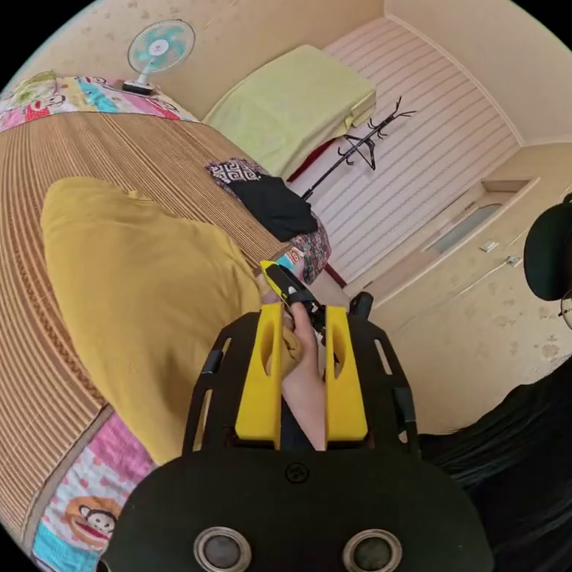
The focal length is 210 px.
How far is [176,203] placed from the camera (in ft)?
1.405

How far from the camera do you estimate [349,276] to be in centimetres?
264.2

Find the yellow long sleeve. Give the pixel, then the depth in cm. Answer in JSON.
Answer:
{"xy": [142, 296], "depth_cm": 23.7}

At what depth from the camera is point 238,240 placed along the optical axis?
0.501 meters

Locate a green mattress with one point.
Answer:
[289, 104]

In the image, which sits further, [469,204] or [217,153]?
[469,204]

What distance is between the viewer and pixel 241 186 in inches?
25.36

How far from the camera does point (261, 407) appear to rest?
65 mm

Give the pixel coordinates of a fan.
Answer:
(160, 49)

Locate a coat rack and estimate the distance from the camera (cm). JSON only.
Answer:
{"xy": [370, 136], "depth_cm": 171.7}

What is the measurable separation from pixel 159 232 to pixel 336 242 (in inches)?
90.22

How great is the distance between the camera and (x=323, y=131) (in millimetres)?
1601

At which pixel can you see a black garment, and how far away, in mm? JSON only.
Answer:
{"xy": [274, 204], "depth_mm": 677}

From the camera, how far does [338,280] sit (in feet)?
8.947

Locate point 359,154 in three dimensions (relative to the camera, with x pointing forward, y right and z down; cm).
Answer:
(181.9, 70.8, -135.9)

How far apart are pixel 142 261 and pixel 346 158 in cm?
213.6

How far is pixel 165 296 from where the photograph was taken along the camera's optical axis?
10.53 inches

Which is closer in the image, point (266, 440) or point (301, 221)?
point (266, 440)

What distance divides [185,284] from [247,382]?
0.911 feet

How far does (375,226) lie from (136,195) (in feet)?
7.609

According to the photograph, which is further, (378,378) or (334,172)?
(334,172)

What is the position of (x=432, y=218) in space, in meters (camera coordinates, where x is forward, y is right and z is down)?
(1.913, 1.601, -0.812)

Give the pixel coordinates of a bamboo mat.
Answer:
(16,259)
